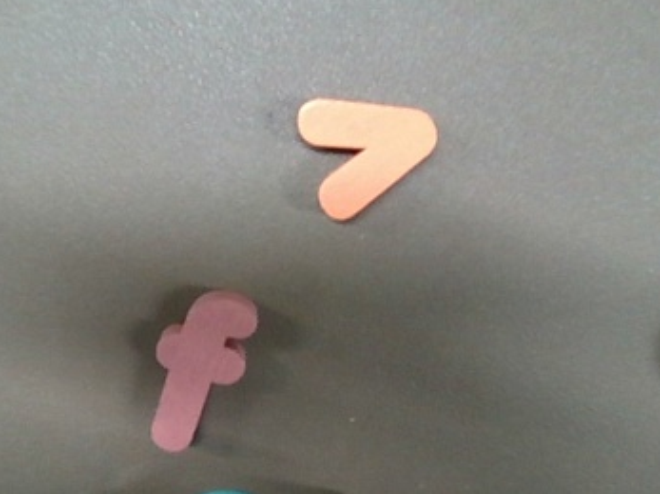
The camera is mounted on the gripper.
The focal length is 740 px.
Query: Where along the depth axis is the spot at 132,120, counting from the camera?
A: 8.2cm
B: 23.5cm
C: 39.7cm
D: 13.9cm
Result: D
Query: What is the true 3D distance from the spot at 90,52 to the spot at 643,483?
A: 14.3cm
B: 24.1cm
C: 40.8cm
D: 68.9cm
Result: A
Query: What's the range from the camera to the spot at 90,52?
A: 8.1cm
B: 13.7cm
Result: B
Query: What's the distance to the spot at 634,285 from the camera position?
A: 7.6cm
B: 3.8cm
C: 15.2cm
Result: C
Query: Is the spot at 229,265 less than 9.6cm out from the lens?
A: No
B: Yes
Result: A
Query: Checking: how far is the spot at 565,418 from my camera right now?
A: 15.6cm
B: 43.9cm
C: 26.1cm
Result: A
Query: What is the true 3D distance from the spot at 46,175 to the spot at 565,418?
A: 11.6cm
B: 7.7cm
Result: A
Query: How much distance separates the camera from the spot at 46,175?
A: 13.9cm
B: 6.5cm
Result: A
